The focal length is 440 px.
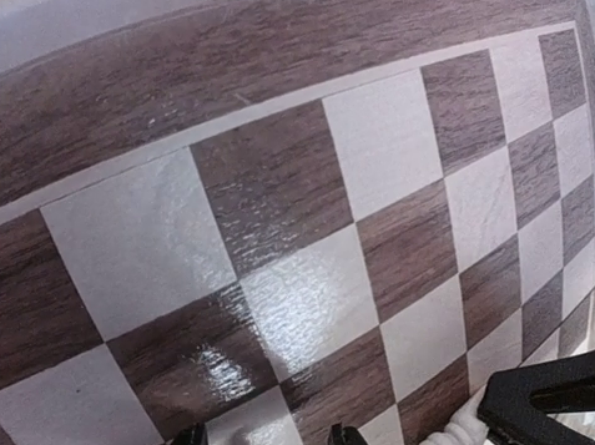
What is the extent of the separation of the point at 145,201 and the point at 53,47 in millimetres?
46

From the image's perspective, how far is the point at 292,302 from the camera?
0.324 ft

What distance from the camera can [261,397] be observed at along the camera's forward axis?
10.0cm

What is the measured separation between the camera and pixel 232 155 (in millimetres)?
86

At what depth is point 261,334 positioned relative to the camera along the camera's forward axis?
0.316 ft

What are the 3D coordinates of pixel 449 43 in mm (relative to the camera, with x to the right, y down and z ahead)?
(42, -48, 108)

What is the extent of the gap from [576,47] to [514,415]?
0.445 feet

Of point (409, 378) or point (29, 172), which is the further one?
point (409, 378)

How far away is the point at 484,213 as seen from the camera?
125 millimetres

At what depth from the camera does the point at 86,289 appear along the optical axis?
7.7 centimetres

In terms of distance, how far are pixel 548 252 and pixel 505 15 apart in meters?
0.086

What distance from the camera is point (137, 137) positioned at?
7.7 centimetres

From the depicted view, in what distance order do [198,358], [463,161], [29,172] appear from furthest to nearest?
[463,161] > [198,358] > [29,172]

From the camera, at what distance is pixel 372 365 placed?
114 millimetres

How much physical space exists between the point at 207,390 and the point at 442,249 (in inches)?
2.84

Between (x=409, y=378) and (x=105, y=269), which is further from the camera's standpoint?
(x=409, y=378)

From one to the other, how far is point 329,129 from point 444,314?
0.067m

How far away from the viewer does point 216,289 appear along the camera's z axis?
0.089 m

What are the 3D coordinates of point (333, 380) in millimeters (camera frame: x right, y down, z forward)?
(10, 41, 109)

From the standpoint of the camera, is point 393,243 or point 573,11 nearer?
point 393,243

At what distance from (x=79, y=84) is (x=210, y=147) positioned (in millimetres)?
28

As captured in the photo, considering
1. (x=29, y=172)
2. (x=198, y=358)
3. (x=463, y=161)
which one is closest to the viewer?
(x=29, y=172)

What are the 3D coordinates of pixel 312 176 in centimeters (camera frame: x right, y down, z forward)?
(0.3, -1.0, 9.5)
